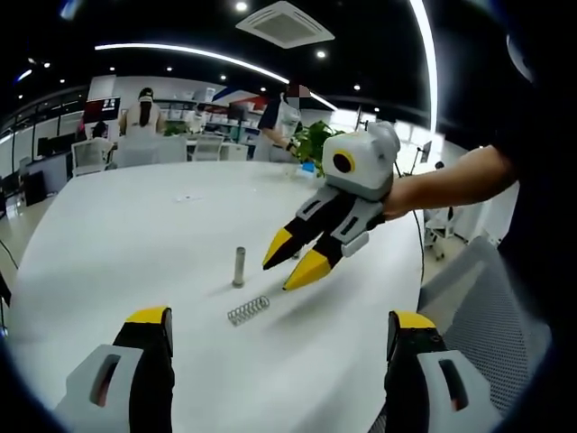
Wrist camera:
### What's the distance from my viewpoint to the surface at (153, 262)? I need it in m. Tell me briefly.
The distance between the lens and the surface at (153, 262) is 0.235 m.

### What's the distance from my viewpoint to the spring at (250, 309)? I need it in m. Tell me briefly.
The distance between the lens and the spring at (250, 309) is 0.206 m.

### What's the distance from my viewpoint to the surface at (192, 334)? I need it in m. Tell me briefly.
The distance between the lens and the surface at (192, 334) is 0.158 m.

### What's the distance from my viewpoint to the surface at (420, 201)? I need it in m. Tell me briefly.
The distance between the lens and the surface at (420, 201) is 0.217 m.

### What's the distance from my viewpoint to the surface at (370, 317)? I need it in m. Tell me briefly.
The distance between the lens and the surface at (370, 317) is 0.223 m.

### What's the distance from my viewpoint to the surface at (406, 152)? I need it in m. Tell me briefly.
The distance between the lens and the surface at (406, 152) is 4.054 m.

